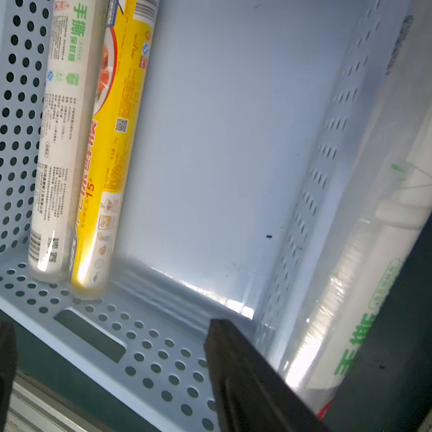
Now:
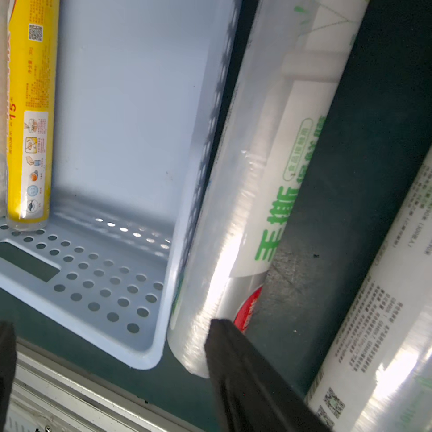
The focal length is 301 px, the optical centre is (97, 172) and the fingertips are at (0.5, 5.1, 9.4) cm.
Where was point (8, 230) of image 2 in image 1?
[69, 297]
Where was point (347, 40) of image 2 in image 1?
out of view
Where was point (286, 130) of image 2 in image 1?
[375, 266]
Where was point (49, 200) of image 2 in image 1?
[110, 270]
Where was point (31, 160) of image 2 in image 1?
[101, 236]
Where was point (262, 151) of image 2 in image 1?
[349, 279]
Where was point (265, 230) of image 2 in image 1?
[347, 349]
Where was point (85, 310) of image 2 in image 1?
[160, 400]
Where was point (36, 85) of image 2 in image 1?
[116, 170]
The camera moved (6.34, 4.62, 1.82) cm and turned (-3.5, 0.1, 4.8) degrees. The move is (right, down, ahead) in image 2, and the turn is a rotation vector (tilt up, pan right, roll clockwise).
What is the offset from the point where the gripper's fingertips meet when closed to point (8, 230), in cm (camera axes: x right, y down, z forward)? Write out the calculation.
Same point in image 1: (69, 297)
Lens distortion: small
With the camera's turn undone = (69, 297) rotated by (3.5, -0.1, -4.8) degrees = (79, 278)
Disparity in x = 79 - 8 = 71 px
Pixels from centre = 79 - 97 = -18 px
Depth = (focal length × move right - pixels from centre × move ahead) / disparity = (301 × 6.34 - (-18) × 1.82) / 71 = (1908.34 - (-32.76)) / 71 = 1941.1 / 71 = 27.3 cm
Right of the camera ≈ -8.1 cm
Down from the camera ≈ 4.9 cm
From the fingertips = (right, down, depth) - fingertips = (-8.1, 4.9, 27.3) - (0.5, 5.1, 9.4) = (-8.6, -0.2, 17.9) cm
If I closed now, would that point be between the fingertips? no
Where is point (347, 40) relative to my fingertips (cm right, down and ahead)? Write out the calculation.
Same point in image 1: out of view, so can't triangulate
Depth by eye ≈ 14.5 cm
Right of the camera ≈ 12.1 cm
Down from the camera ≈ -5.9 cm
From the fingertips = (right, down, depth) - fingertips = (12.1, -5.9, 14.5) - (0.5, 5.1, 9.4) = (11.6, -11.0, 5.1) cm
If I closed now, would that point be between the fingertips? no
